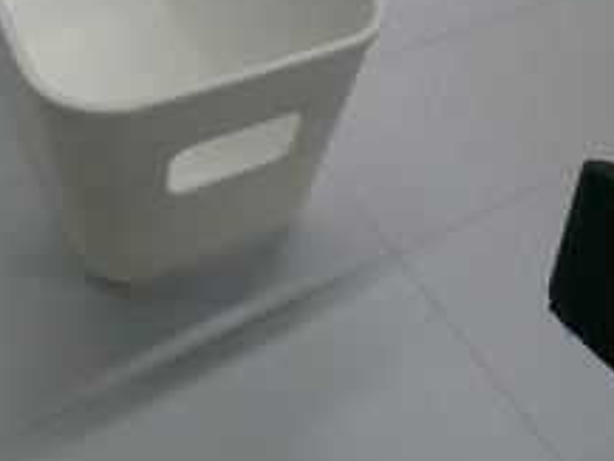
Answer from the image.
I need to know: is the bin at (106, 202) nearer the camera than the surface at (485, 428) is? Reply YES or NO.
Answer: YES
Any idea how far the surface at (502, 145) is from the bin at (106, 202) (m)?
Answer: Roughly 0.186 metres.
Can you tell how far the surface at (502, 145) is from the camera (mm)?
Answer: 282 millimetres.
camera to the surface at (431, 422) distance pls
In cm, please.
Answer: It's 20.5 centimetres away.
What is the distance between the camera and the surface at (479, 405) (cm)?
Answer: Looks like 21.2 centimetres.
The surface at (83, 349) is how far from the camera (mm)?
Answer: Somewhere near 193 millimetres.
